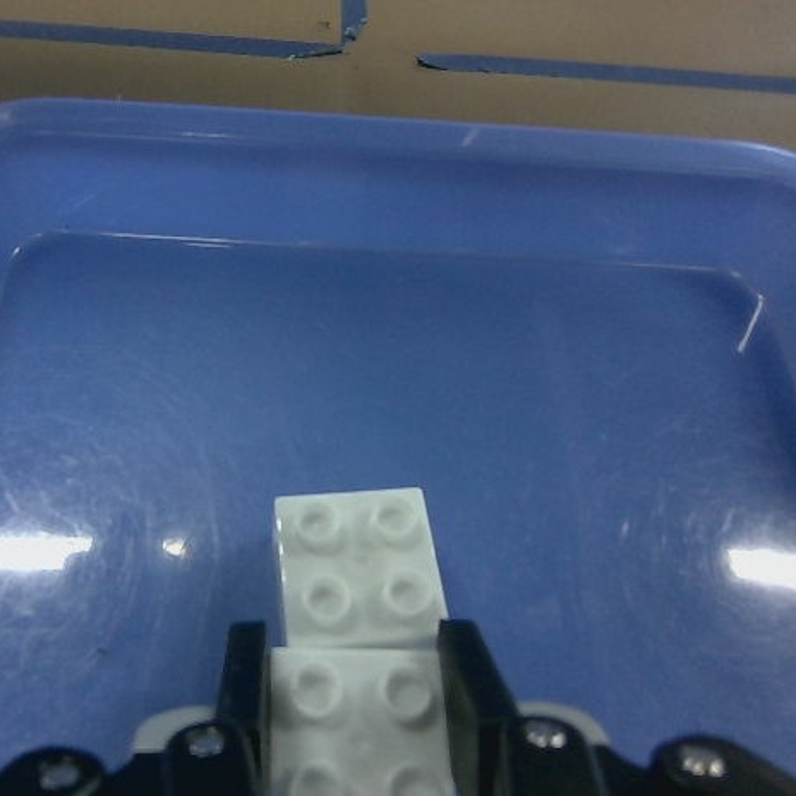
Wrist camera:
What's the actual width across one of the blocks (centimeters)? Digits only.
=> 3.2
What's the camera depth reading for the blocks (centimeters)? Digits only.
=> 15.8
